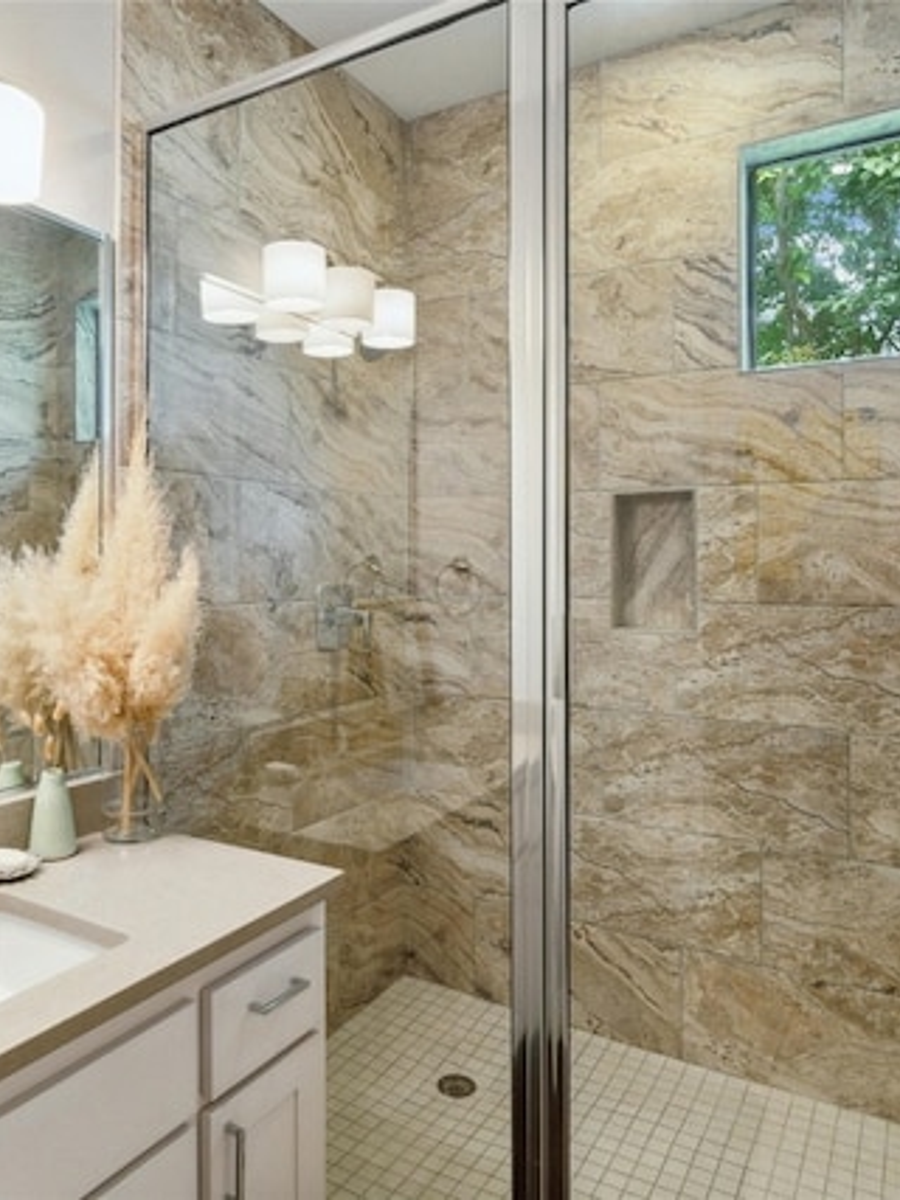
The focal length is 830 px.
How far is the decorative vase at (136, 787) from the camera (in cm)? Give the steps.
Endpoints: (138, 742), (133, 844)
Physical span ≈ 19.6 cm
Span in the image = sqrt((138 - 133)^2 + (844 - 742)^2) = 102 px
Depth = focal length * physical span / span in the image = 830 * 19.6 / 102 = 159.5 cm
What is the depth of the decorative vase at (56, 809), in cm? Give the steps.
Endpoints: (46, 767), (55, 861)
Physical span ≈ 16.9 cm
Span in the image = sqrt((55 - 46)^2 + (861 - 767)^2) = 94 px
Depth = focal length * physical span / span in the image = 830 * 16.9 / 94 = 149.2 cm
